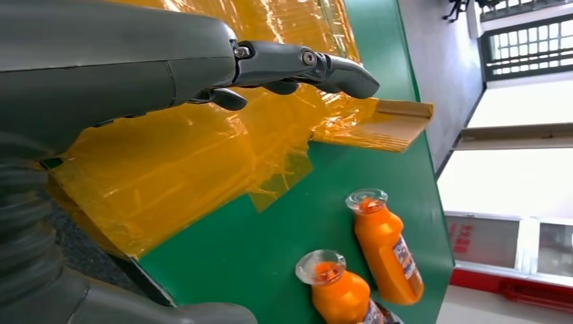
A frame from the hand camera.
Operator: Quick one: depth of pixel (326, 291)?
A: 27.5 centimeters
B: 43.0 centimeters
Robot: B
